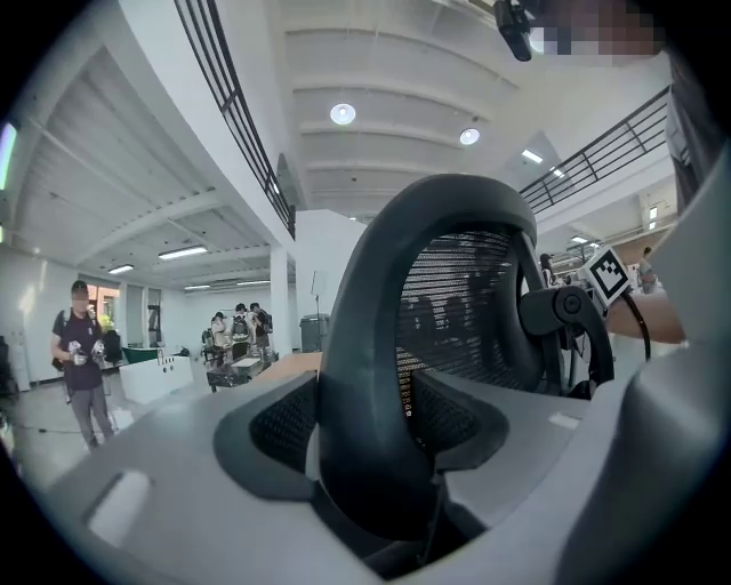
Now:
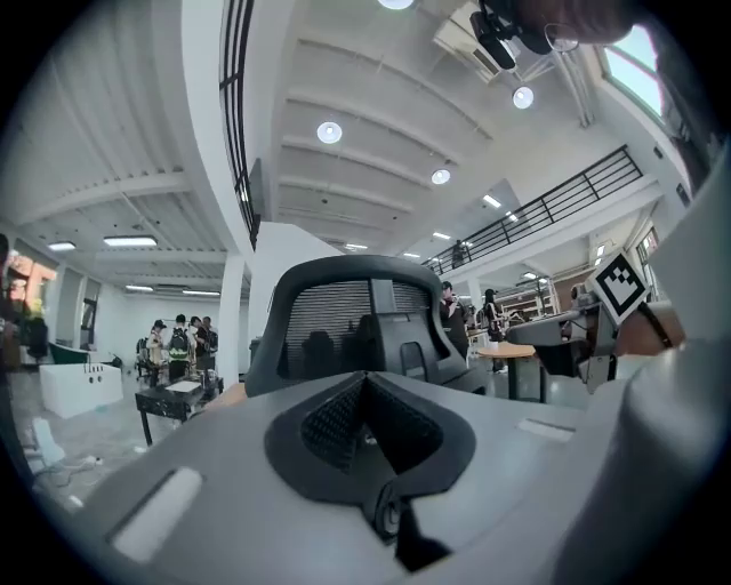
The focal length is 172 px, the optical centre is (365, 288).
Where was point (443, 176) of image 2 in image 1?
[472, 136]
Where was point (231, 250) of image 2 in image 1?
[273, 244]
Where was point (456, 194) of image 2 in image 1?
[491, 153]
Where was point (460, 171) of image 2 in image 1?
[491, 127]
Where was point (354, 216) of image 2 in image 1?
[387, 188]
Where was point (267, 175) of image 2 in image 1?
[294, 166]
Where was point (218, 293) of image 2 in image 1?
[268, 280]
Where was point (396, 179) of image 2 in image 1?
[424, 145]
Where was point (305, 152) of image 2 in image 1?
[325, 135]
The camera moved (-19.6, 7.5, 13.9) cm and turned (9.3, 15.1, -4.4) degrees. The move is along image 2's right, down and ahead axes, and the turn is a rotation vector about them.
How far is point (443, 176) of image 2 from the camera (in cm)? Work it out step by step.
In image 1: (472, 136)
Lens distortion: too large to triangulate
Depth by eye ≈ 395.6 cm
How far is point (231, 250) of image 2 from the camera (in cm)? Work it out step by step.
In image 1: (273, 244)
Lens distortion: too large to triangulate
Depth by eye ≈ 217.4 cm
